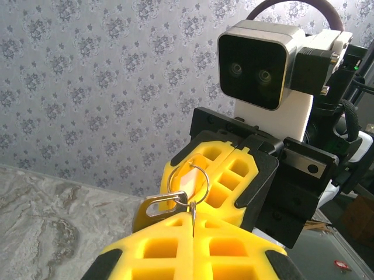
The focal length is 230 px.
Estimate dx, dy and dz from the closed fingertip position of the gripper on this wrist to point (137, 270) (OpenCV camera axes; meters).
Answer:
(-0.015, -0.001, -0.034)

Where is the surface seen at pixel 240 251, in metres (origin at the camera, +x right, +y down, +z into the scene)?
(0.016, 0.034, 0.070)

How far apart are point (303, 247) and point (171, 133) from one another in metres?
0.557

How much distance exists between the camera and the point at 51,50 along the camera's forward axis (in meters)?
0.565

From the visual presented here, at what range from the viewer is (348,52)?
0.172 metres

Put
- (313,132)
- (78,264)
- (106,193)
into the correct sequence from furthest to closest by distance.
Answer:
(106,193), (78,264), (313,132)

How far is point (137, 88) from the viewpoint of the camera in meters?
0.618

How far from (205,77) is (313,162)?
0.512m

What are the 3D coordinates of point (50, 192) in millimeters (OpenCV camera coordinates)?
(-354, 132, 577)

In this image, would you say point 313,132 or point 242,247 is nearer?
point 242,247

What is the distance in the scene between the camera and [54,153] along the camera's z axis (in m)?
0.673

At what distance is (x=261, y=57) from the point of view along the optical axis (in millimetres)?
120

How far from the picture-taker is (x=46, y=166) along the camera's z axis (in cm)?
68.8

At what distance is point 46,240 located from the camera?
18.14 inches

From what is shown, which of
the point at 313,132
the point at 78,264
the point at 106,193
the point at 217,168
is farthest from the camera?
the point at 106,193

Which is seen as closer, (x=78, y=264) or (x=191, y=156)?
(x=191, y=156)

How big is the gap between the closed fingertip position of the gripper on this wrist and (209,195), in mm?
28

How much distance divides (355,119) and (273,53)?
160mm

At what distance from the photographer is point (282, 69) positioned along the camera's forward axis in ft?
0.386

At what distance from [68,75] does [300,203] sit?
624 mm

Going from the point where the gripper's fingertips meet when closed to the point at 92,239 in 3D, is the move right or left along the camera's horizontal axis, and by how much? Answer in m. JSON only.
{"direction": "left", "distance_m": 0.215}

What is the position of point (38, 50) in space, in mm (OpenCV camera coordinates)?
(-377, -224, 563)

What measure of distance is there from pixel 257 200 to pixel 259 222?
55 millimetres

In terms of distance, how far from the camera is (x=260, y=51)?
118 millimetres

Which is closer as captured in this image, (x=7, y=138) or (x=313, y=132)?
(x=313, y=132)

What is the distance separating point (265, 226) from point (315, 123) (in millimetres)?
123

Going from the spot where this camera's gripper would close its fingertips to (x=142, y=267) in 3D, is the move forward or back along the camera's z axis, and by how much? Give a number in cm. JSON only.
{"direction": "back", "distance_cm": 3.4}
